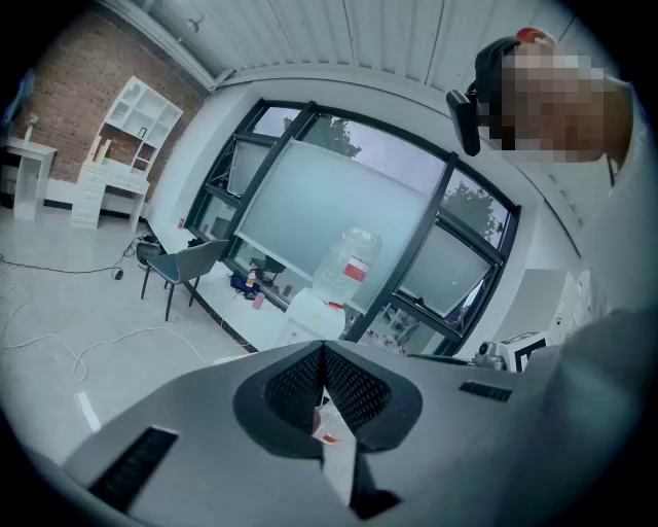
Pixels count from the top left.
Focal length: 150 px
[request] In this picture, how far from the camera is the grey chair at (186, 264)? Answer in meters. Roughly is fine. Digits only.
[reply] 0.82
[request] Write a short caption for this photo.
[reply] Fisheye view of a bright room with large windows
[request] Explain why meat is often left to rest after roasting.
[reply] Resting lets the juices settle back through the meat so that it stays moist when carved.
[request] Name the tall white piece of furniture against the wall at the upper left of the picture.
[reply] It is a white desk with drawers and a shelving unit on top.
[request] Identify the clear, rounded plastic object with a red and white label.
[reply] It is a large water bottle sitting upside down on a dispenser.
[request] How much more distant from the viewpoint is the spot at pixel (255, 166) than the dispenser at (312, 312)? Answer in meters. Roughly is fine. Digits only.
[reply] 0.93
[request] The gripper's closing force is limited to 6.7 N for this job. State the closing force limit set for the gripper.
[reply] 6.7 N
